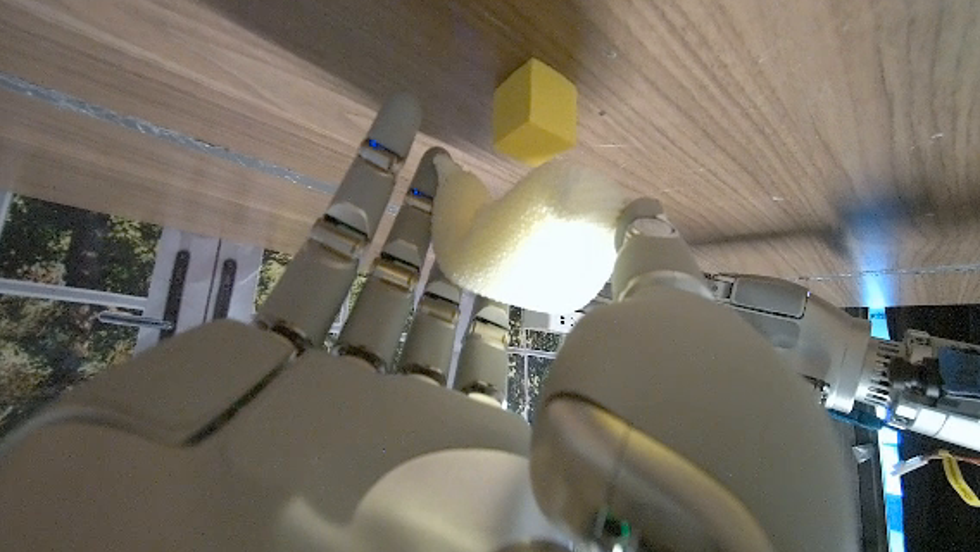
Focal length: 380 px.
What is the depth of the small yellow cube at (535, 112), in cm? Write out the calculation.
Actual size ≈ 3.3 cm
Endpoints: (494, 112), (577, 112)
Size in the image = 577 - 494 = 83 px
Distance = focal length * actual size / size in the image = 380 * 3.3 / 83 = 15.1 cm
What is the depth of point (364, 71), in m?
0.16
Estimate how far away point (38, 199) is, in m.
0.36
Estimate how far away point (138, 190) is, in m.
0.32
